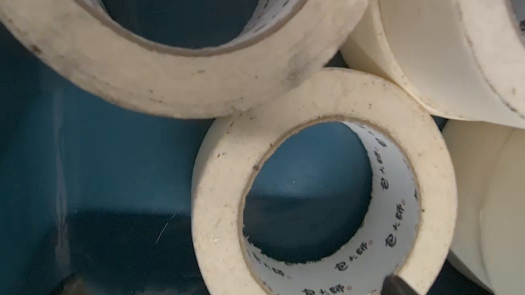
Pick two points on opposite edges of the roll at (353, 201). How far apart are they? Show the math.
Physical size ≈ 11.7 cm
Edge pixels: (202, 273), (448, 157)
Size in pixels = √((448 - 202)² + (273 - 157)²) = 272 px
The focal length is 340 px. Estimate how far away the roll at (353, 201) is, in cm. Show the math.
Distance from the camera = focal length · physical size / size in pixels = 340 · 11.7 / 272 = 14.6 cm
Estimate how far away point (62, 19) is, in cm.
8.4
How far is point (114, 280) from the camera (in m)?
0.165
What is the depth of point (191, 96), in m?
0.091
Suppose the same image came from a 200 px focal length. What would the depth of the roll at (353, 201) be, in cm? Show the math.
Distance from the camera = focal length · physical size / size in pixels = 200 · 11.7 / 272 = 8.6 cm
